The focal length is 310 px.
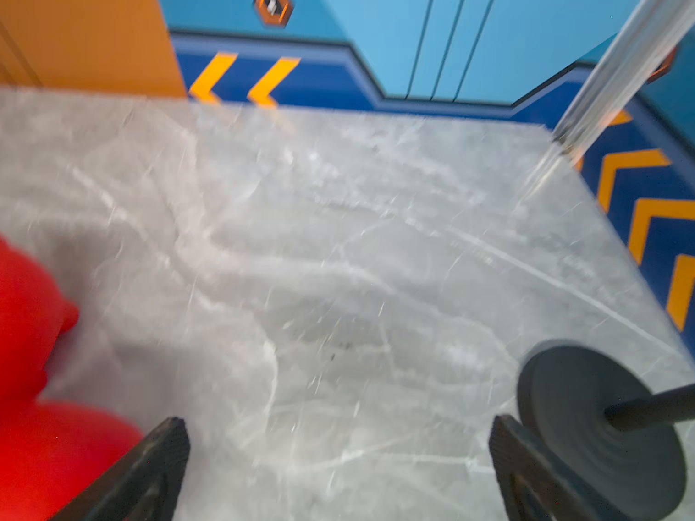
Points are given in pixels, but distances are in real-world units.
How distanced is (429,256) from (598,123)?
35.6 cm

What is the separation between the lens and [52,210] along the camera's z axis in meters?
0.308

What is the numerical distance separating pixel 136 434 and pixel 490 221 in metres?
0.368

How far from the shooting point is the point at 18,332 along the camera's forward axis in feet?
0.606

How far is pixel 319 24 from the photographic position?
38.5cm

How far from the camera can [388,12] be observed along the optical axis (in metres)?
0.379

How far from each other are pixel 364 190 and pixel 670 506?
343mm

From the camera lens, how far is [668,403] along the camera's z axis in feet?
0.639

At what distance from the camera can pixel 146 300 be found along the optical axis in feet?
0.884

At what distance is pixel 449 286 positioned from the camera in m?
0.310

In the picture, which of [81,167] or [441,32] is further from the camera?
[441,32]

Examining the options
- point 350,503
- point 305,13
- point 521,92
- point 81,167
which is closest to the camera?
point 350,503

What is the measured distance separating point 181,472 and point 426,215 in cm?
31.9

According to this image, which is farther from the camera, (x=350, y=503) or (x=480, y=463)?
(x=480, y=463)

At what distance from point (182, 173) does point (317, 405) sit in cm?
28.4

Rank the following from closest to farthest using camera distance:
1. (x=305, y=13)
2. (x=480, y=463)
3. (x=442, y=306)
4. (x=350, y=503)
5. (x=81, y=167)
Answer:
(x=350, y=503) < (x=480, y=463) < (x=442, y=306) < (x=81, y=167) < (x=305, y=13)

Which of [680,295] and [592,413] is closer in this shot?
[592,413]

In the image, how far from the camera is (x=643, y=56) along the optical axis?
1.287 feet

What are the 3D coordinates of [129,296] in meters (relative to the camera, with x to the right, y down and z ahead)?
(-0.194, 0.030, 0.269)

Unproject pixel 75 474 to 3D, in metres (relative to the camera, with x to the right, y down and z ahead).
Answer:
(-0.118, 0.087, 0.131)

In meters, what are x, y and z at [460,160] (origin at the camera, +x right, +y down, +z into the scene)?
(0.150, -0.125, 0.417)

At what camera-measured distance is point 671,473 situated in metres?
0.225

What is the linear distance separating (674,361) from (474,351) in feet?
0.614
